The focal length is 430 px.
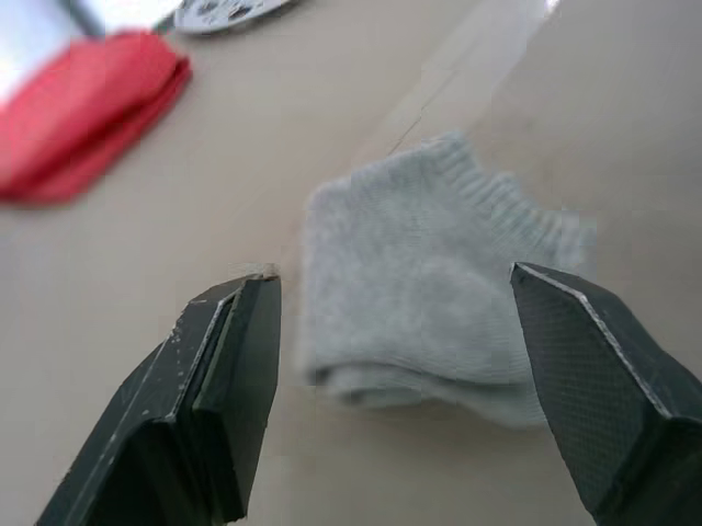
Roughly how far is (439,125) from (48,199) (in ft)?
1.096

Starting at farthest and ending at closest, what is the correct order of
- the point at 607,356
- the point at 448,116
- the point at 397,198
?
the point at 448,116, the point at 397,198, the point at 607,356

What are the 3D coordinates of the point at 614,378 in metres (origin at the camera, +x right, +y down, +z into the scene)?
(0.038, 0.017, 0.062)

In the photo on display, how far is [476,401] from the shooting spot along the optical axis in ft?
0.374

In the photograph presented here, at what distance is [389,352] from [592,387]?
6.0 centimetres

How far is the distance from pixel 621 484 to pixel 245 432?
0.183ft

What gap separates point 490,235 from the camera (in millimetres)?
150

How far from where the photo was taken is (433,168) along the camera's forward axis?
162 mm

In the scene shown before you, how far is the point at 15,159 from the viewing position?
35.3cm

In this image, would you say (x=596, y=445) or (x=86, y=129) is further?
(x=86, y=129)

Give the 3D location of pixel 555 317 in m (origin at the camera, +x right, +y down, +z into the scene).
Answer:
(0.038, 0.010, 0.079)

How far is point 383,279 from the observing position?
139mm

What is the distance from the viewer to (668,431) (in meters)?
0.054

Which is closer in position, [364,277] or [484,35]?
[364,277]

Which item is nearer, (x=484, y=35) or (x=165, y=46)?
(x=484, y=35)

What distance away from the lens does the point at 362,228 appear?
0.155 m

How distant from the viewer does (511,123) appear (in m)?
0.225

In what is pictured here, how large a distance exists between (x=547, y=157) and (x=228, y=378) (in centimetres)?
18.7

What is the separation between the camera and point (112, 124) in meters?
0.379

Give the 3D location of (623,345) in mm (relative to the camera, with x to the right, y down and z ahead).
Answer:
(40, 12, 63)

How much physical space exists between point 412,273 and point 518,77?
173 mm

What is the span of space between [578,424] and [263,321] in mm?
57

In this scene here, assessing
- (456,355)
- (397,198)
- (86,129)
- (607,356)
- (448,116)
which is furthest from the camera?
(86,129)
